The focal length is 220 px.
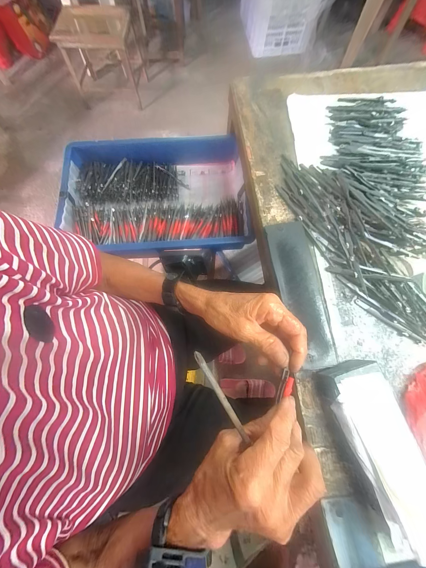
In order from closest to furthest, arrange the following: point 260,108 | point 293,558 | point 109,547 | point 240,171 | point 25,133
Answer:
point 109,547 → point 260,108 → point 240,171 → point 293,558 → point 25,133

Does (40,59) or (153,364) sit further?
(40,59)

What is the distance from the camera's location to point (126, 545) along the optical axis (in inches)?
8.87

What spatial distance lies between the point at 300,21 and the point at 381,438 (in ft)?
6.084

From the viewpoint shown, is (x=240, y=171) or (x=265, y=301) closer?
(x=265, y=301)

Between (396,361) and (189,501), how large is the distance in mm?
307

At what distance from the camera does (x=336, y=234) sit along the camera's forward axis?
349 mm

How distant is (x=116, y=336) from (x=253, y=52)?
1.934m

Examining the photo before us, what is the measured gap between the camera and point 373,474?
23.5 centimetres

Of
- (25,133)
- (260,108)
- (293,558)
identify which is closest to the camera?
(260,108)

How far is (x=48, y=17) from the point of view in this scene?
3.843ft

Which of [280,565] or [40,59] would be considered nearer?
[280,565]

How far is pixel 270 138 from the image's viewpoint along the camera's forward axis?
0.414m

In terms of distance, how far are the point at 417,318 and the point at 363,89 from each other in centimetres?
45.5

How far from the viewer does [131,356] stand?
0.279 m

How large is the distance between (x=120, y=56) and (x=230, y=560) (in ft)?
6.796

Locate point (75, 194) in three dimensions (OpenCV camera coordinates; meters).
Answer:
(-0.328, -0.213, 0.511)

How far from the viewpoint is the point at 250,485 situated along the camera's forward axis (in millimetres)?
155

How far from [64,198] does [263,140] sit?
435 millimetres

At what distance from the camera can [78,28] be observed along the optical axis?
99.4 centimetres

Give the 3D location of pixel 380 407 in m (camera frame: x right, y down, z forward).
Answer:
(0.185, 0.137, 0.256)

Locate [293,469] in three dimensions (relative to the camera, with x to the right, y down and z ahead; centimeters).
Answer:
(6.0, 14.0, 17.1)
